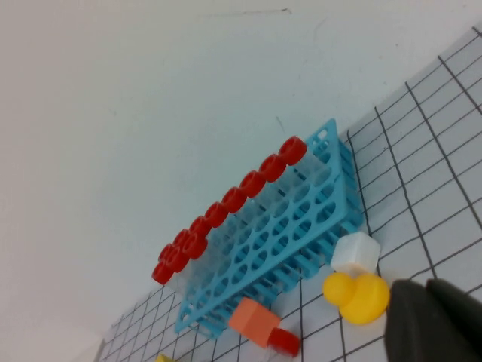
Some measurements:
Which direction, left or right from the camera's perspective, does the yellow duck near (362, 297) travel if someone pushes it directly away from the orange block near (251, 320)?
right
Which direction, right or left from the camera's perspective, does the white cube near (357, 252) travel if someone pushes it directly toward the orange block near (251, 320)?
left
